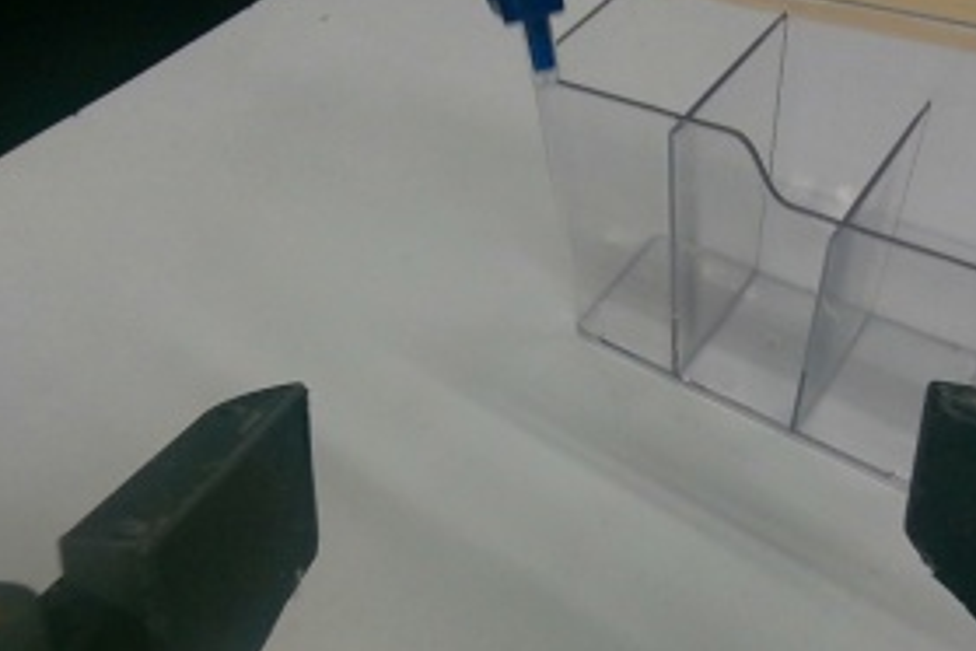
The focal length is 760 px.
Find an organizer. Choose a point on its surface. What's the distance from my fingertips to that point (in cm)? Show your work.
Where the fingertips would meet: pixel (601, 421), depth ≈ 11.2 cm
Organizer: pixel (834, 159), depth ≈ 21.8 cm
Ahead = object depth - fingertip depth = 21.8 - 11.2 = 10.6 cm
Right of the fingertips ≈ 7.5 cm
Down from the fingertips ≈ -6.9 cm
Total distance = √(ahead² + right² + down²) = √(10.6² + 7.5² + (-6.9)²) = 14.7 cm
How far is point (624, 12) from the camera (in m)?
0.207
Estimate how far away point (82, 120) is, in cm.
40.8
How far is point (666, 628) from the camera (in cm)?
20.1
